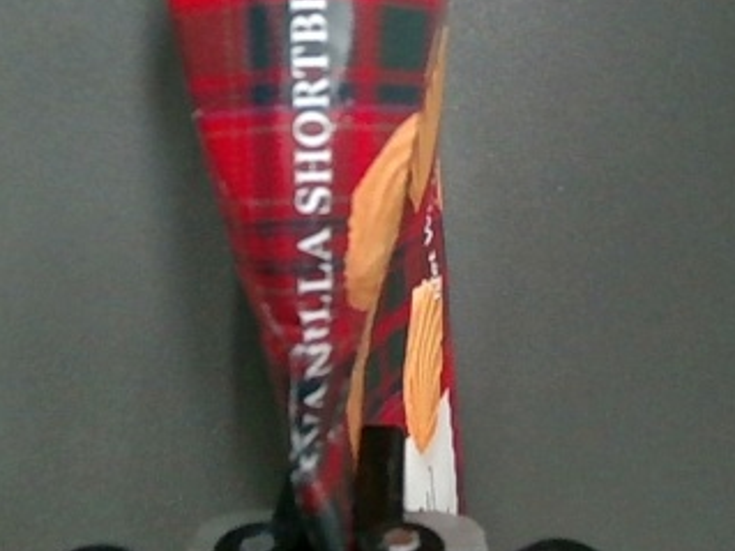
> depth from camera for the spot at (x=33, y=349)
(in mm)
223 mm.
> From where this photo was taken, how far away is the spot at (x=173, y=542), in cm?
23.6 cm.
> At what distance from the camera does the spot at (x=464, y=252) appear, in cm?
22.6 cm.
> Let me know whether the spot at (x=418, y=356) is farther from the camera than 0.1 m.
Yep.
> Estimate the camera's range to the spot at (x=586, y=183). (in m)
0.225 m.
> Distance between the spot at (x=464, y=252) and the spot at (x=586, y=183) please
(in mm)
36 mm.
